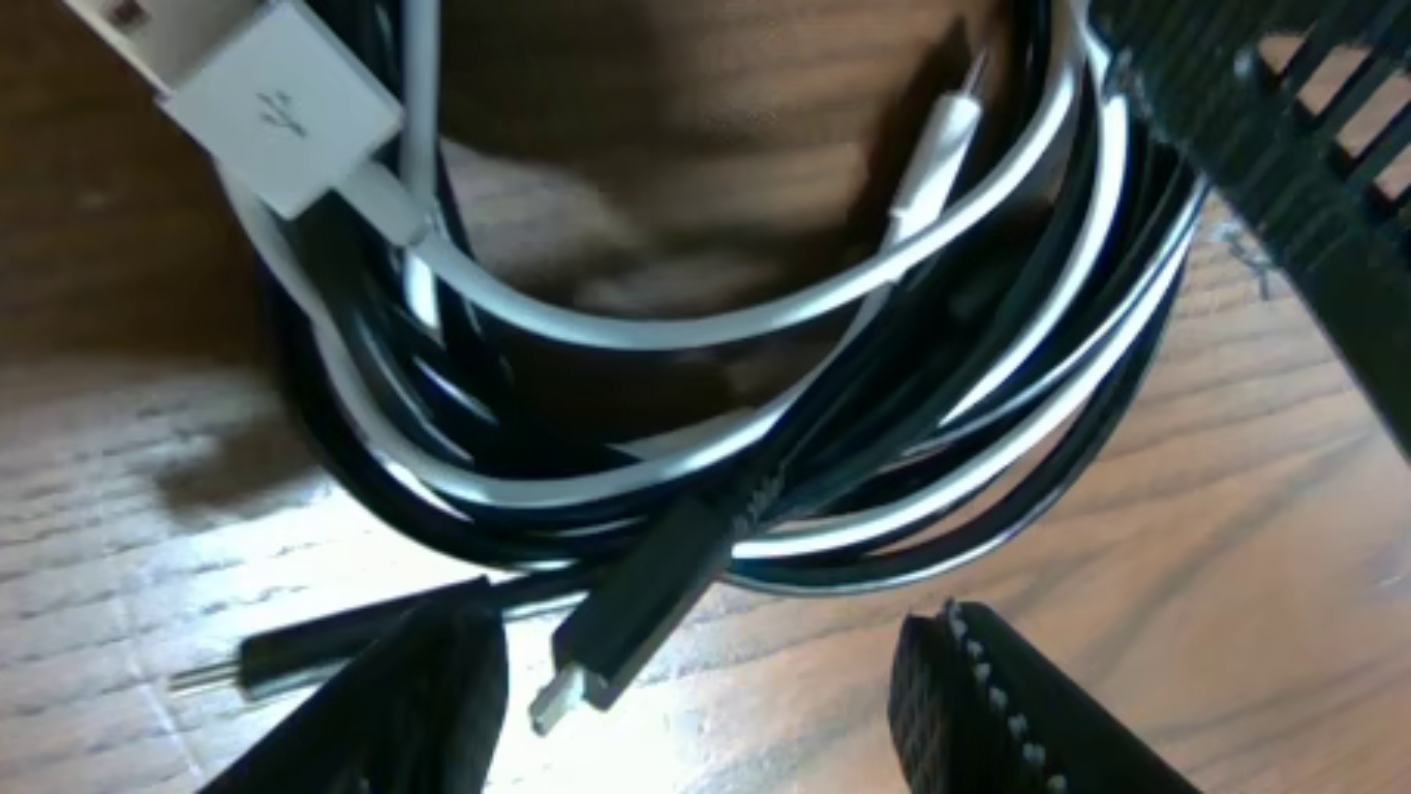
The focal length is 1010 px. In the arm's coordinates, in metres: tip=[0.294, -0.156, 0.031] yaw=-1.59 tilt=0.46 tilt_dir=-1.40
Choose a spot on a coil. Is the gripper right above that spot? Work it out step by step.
Coil: at (730, 212)
Going straight down, the gripper lands at: (638, 579)
Error right in the picture ~ 0.024 m
Error up in the picture ~ 0.030 m
Picture right, in the arm's axes = (cos(yaw), sin(yaw)) = (cos(-1.59), sin(-1.59)) = (-0.019, -1.000)
Picture up, in the arm's axes = (-sin(yaw), cos(yaw)) = (1.000, -0.019)
Move = error right * picture right + error up * picture up = 0.024 * (-0.019, -1.000) + 0.030 * (1.000, -0.019) = (0.030, -0.025) m
Target = tip + move = (0.294, -0.156) + (0.030, -0.025) = (0.324, -0.181) m
Length of the move = sqrt(0.030**2 + (-0.025)**2) = 0.039 m
Lined up (within 0.02 m)? 0.039 >= 0.02, so no
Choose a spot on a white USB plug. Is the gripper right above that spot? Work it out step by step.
White USB plug: at (218, 41)
Going straight down, the gripper lands at: (638, 579)
Error right in the picture ~ -0.032 m
Error up in the picture ~ 0.056 m
Picture right, in the arm's axes = (cos(yaw), sin(yaw)) = (cos(-1.59), sin(-1.59)) = (-0.019, -1.000)
Picture up, in the arm's axes = (-sin(yaw), cos(yaw)) = (1.000, -0.019)
Move = error right * picture right + error up * picture up = -0.032 * (-0.019, -1.000) + 0.056 * (1.000, -0.019) = (0.057, 0.031) m
Target = tip + move = (0.294, -0.156) + (0.057, 0.031) = (0.351, -0.125) m
Length of the move = sqrt(0.057**2 + 0.031**2) = 0.065 m
Lined up (within 0.02 m)? 0.065 >= 0.02, so no
